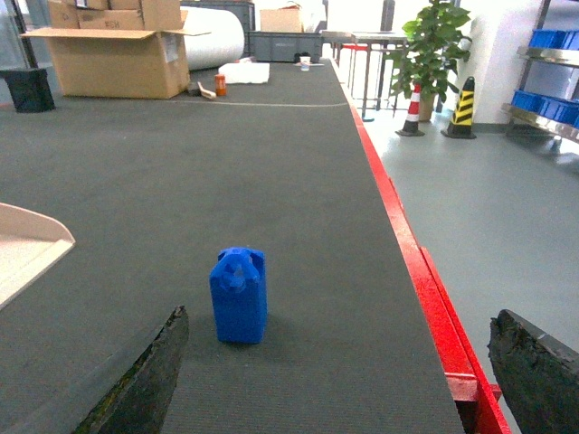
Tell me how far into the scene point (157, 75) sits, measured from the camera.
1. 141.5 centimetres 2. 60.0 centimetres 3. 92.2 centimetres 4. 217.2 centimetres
1

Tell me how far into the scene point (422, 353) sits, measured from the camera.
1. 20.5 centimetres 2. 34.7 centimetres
2

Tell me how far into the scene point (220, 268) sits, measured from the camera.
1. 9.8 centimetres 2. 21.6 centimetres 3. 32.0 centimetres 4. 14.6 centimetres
3

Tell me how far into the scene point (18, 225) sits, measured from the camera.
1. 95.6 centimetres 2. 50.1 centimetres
2

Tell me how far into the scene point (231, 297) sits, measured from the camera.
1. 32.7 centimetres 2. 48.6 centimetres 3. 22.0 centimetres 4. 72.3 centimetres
1

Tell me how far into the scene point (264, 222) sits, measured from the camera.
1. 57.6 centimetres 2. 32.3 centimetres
1

